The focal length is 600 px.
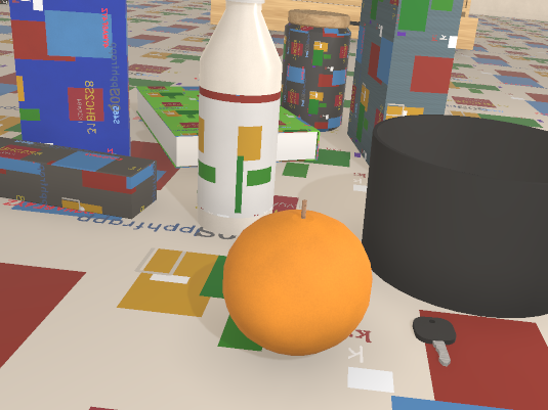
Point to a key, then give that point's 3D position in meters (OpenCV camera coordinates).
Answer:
(435, 334), at (0.098, 0.079, 0.355)

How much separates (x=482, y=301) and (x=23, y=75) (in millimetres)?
437

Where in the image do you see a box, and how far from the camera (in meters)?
(403, 51), 0.580 meters

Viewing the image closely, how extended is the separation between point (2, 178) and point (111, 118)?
11.6cm

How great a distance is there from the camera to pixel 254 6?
429 mm

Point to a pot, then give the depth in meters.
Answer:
(496, 221), 0.355 meters

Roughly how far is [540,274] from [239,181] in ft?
0.735

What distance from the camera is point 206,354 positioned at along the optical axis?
0.332m

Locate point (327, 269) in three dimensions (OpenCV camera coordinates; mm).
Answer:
(27, 32, 297)

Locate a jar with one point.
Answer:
(315, 66)

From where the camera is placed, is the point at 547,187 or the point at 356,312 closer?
the point at 356,312

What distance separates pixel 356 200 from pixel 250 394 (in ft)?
0.952

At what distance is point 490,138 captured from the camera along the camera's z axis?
498 mm

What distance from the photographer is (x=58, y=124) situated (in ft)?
1.878

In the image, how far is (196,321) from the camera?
361 mm

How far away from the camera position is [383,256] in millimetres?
415

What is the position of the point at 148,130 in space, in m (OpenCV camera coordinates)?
(-0.152, -0.091, 0.734)

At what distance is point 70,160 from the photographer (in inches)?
19.81

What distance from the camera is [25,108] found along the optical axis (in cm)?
56.2
